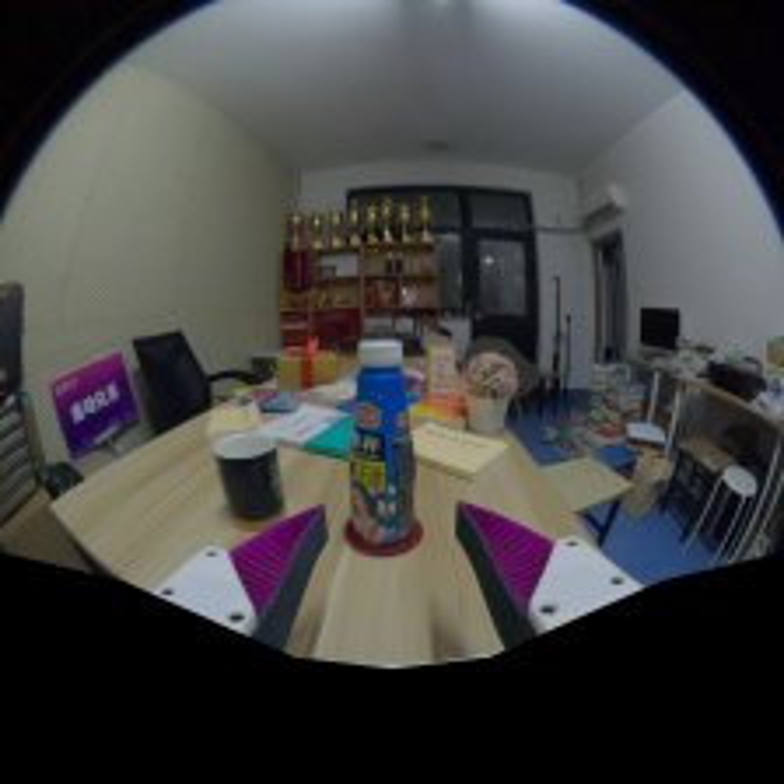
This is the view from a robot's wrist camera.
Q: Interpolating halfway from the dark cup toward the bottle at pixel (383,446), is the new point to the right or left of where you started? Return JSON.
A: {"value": "right"}
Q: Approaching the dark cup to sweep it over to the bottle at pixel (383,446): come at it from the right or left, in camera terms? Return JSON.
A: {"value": "left"}
